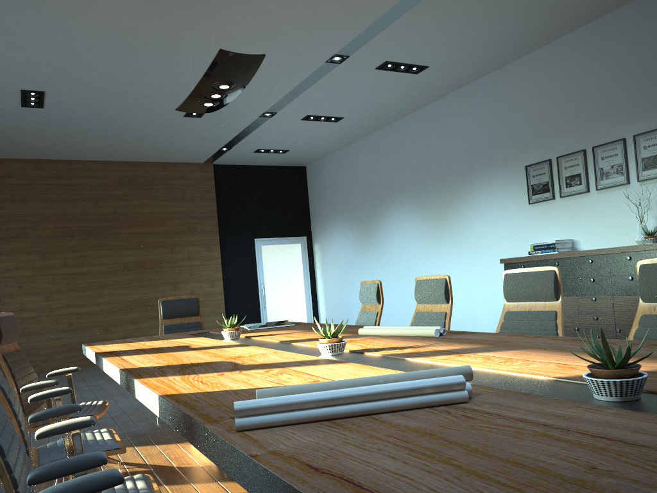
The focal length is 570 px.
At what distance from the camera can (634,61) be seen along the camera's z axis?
228 inches

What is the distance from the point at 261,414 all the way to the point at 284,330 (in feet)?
9.60

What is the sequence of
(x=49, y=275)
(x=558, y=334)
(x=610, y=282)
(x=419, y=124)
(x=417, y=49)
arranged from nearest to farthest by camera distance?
1. (x=558, y=334)
2. (x=610, y=282)
3. (x=417, y=49)
4. (x=419, y=124)
5. (x=49, y=275)

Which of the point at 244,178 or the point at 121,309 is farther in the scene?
the point at 244,178

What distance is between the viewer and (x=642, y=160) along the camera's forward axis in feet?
18.9

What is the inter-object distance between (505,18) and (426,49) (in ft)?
3.16

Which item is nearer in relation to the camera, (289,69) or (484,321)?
(289,69)

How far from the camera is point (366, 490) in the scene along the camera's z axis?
0.93 m

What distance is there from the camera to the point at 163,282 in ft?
35.6

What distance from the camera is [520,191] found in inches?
284

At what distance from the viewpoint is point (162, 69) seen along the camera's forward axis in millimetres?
6489

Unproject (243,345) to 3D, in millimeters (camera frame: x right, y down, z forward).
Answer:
(-525, 446, 3509)

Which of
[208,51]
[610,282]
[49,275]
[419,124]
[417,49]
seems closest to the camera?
[610,282]

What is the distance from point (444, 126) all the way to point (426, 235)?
168 centimetres

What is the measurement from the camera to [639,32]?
18.8ft

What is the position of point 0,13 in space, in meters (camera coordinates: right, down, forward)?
(-2.86, -2.26, 4.95)

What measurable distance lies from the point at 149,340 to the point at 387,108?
18.7ft

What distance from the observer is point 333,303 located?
11.8 metres

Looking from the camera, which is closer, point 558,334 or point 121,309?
point 558,334

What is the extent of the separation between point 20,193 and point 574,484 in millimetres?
10720

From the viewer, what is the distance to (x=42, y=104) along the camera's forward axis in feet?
23.9

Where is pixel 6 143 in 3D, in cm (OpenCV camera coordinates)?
(-501, -201, 886)

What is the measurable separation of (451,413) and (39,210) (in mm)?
10179
